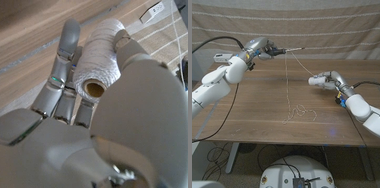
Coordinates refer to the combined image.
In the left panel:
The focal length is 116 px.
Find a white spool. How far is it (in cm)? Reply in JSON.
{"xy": [95, 66], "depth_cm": 10.3}
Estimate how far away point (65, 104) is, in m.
0.117
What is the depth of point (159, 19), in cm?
77.1
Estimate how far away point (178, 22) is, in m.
0.823
